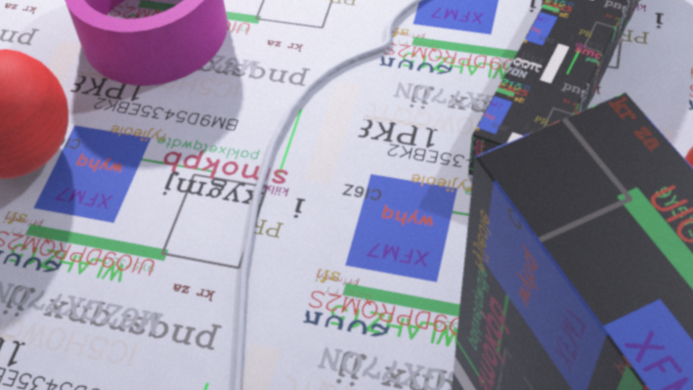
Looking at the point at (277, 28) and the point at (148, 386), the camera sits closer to the point at (148, 386).
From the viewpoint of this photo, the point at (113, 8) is 68.6 centimetres away.
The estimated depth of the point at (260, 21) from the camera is 67.2 centimetres.
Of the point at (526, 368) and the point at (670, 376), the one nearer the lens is the point at (670, 376).
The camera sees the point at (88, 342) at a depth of 53.7 centimetres.
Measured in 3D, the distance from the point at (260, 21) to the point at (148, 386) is 26.5 centimetres.
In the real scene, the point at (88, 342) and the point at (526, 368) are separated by 26.6 centimetres, point to point.
